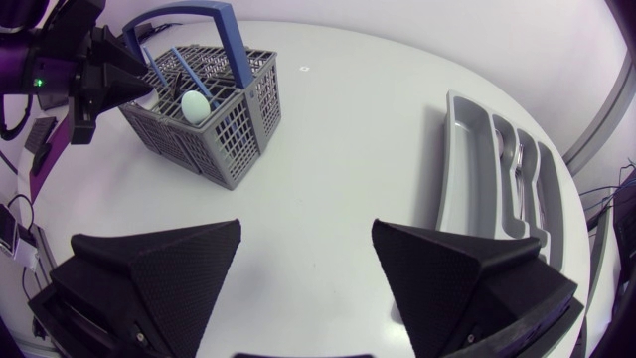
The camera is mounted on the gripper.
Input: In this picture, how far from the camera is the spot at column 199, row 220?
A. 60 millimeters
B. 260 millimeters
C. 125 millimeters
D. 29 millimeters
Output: B. 260 millimeters
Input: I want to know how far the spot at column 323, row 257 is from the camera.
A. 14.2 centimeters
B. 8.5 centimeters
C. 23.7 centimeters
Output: C. 23.7 centimeters
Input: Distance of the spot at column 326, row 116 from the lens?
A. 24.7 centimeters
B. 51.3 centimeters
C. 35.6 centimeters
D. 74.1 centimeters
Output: C. 35.6 centimeters
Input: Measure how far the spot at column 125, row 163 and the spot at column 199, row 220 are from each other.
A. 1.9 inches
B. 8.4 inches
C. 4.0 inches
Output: B. 8.4 inches
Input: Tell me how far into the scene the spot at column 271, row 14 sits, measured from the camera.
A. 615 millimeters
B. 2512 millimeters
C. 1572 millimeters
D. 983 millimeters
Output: A. 615 millimeters
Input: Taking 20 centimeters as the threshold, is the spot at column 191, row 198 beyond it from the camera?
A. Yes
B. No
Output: A. Yes
